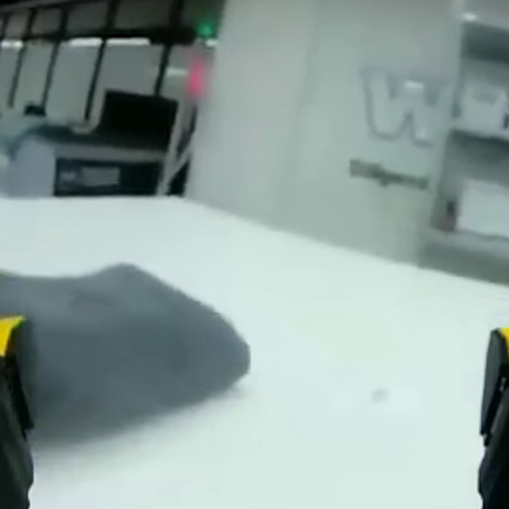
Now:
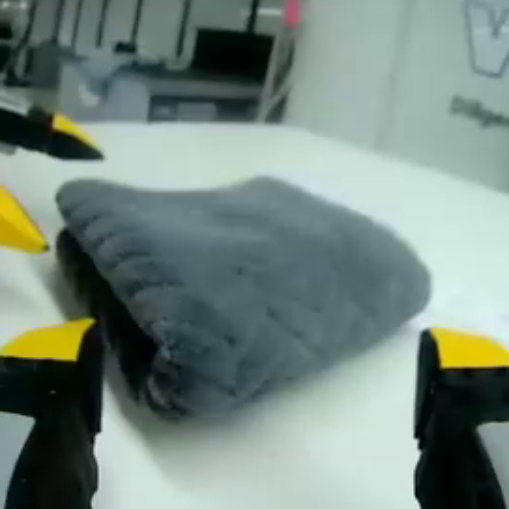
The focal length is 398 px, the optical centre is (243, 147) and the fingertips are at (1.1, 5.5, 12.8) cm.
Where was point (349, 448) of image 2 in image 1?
[173, 483]
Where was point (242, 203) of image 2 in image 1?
[101, 288]
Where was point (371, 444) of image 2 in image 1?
[191, 482]
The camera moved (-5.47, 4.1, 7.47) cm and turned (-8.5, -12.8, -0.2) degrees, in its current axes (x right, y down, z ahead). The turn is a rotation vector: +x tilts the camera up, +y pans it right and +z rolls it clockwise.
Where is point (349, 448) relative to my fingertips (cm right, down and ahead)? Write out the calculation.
In image 1: (173, 483)
Lens distortion: too large to triangulate
Depth: about 13.5 cm
Right of the camera: about 4.7 cm
Down from the camera: about 13.4 cm
Offset = (right, down, depth) - fingertips = (4.7, 13.4, 13.5) - (1.1, 5.5, 12.8) = (3.6, 7.9, 0.7) cm
Would closing now pinch that exact spot? no
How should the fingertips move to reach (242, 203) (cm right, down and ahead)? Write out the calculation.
In image 1: (101, 288)
Lens distortion: too large to triangulate
Depth: about 26.3 cm
Right of the camera = (x - centre x) * depth / focal length = (242 - 243) * 26.3 / 398 = -0.1 cm
Down from the camera = (y - centre y) * depth / focal length = (203 - 147) * 26.3 / 398 = 3.7 cm
Offset = (right, down, depth) - fingertips = (-0.1, 3.7, 26.3) - (1.1, 5.5, 12.8) = (-1.2, -1.8, 13.5) cm
Would closing now pinch that exact spot? no
